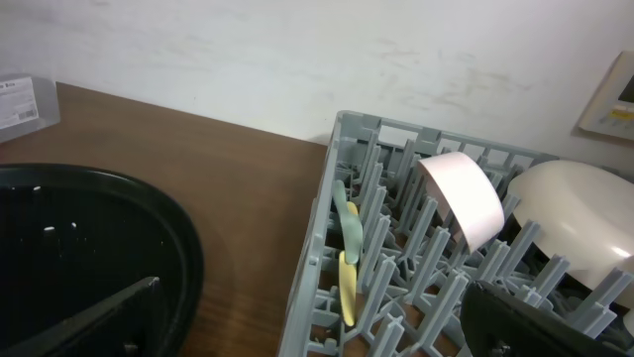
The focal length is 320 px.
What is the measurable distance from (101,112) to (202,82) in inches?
7.52

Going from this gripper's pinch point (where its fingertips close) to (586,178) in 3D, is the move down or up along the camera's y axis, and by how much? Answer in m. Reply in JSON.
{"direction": "up", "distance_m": 0.035}

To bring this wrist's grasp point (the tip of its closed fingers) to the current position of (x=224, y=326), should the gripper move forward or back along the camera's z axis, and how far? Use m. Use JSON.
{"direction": "forward", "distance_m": 0.174}

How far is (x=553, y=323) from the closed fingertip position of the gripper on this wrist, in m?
0.058

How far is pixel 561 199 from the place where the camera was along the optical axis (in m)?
0.345

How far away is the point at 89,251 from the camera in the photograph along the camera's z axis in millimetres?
308

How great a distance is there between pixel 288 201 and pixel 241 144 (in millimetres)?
188

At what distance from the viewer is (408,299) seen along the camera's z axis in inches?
12.20

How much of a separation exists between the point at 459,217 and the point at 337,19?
0.389 m

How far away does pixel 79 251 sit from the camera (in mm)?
306

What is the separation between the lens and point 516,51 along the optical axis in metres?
0.503

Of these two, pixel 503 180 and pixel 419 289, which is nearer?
pixel 419 289

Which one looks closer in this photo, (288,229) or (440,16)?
(288,229)

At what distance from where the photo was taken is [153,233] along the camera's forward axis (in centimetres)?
34.3

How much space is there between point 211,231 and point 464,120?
463 mm

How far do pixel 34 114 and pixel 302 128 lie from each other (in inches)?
16.66

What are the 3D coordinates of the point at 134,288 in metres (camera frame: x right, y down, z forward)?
(-0.046, 0.028, 0.082)

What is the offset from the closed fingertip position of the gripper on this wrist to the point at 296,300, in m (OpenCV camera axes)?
(-0.010, 0.036, 0.089)

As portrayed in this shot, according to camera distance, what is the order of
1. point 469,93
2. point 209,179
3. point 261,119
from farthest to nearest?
point 261,119, point 469,93, point 209,179

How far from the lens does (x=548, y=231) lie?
1.100 feet

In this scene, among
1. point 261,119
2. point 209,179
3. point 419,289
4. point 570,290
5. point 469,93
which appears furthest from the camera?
point 261,119

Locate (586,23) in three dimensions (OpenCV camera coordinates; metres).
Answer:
(0.402, -0.228, 0.470)

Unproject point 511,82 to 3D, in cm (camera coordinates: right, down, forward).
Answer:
(32.5, -15.6, 52.5)

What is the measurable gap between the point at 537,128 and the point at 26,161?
0.778 m

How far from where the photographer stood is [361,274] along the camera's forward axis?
307 millimetres

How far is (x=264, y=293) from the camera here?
306 mm

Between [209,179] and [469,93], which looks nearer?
[209,179]
